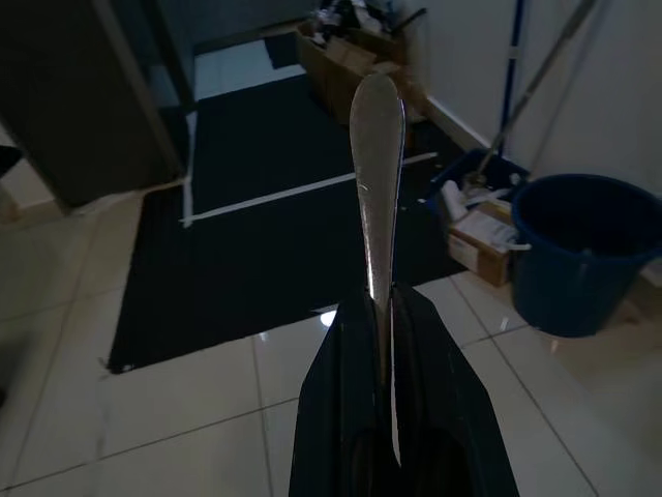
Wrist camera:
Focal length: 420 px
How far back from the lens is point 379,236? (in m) 0.107 m.
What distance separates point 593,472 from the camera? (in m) 0.739 m.
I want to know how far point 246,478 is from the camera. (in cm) 80.6 cm.
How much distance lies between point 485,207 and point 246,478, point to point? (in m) 0.819 m.
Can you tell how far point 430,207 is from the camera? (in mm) 1308 mm.
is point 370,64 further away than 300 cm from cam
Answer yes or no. No.
